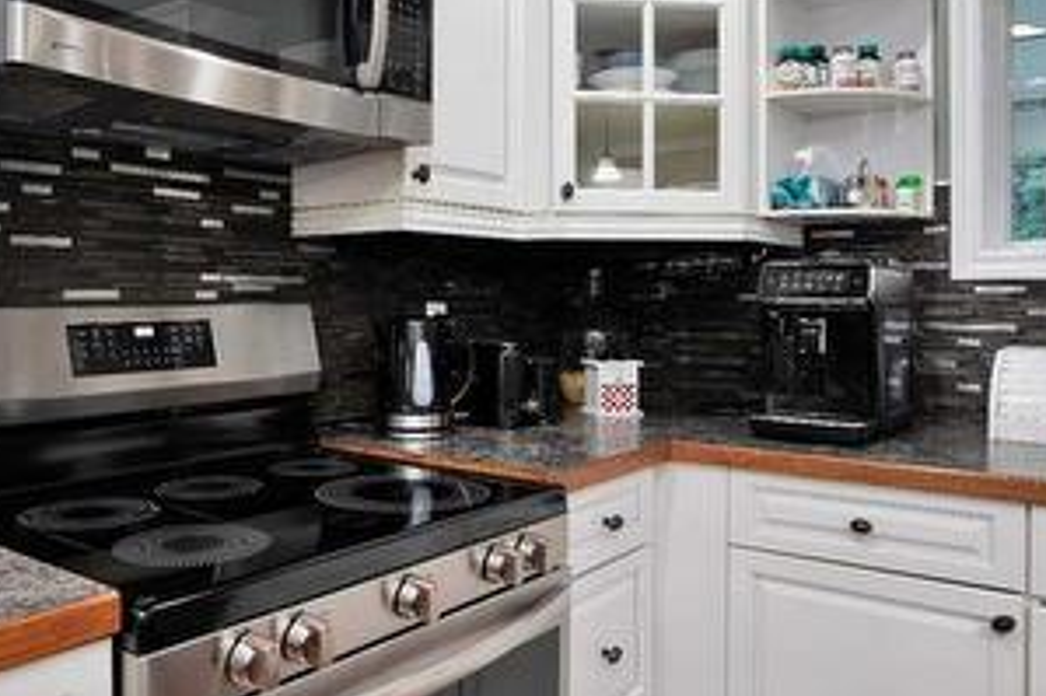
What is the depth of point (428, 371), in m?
1.902
